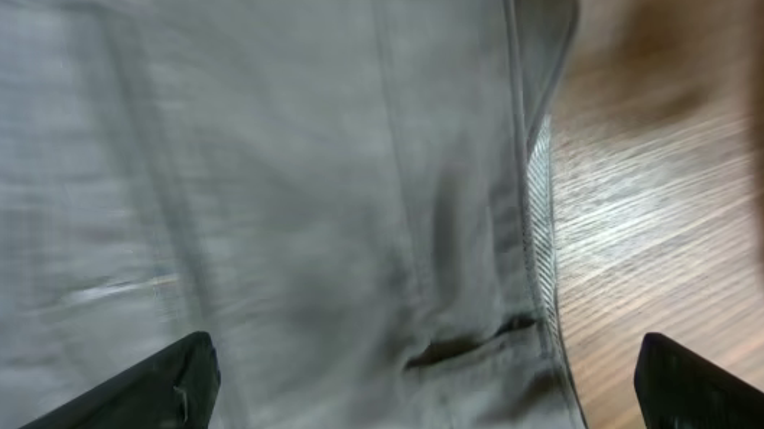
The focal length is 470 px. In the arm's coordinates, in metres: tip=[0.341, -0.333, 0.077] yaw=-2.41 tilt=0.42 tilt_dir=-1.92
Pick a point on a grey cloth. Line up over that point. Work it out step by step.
Grey cloth: pixel (249, 130)
Going straight down, the gripper lands at: (343, 225)
Gap right in the picture ≈ -0.030 m
Gap up in the picture ≈ 0.036 m
Picture right, in the arm's axes = (cos(yaw), sin(yaw)) = (cos(-2.41), sin(-2.41)) = (-0.744, -0.668)
Picture up, in the arm's axes = (-sin(yaw), cos(yaw)) = (0.668, -0.744)
Move = gap right × picture right + gap up × picture up = -0.030 × (-0.744, -0.668) + 0.036 × (0.668, -0.744) = (0.046, -0.007) m
Target = tip + move = (0.341, -0.333) + (0.046, -0.007) = (0.387, -0.340) m
Distance to move = √(0.046² + (-0.007)²) = 0.047 m
Lined up to begin with (within 0.02 m)? 0.047 ≥ 0.02, so no
